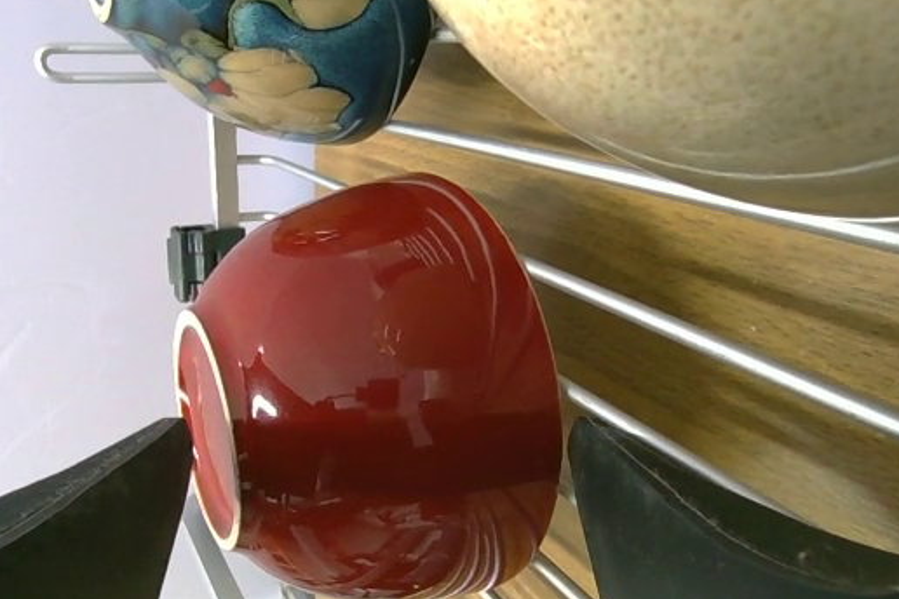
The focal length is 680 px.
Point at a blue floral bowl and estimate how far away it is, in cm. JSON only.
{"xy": [293, 28], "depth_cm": 15.8}
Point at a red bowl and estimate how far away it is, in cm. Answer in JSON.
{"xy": [366, 382], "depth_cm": 12.8}
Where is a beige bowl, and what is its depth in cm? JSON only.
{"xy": [770, 65], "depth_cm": 5.0}
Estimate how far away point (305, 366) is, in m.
0.129
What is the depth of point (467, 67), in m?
0.228
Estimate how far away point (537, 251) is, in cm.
21.4
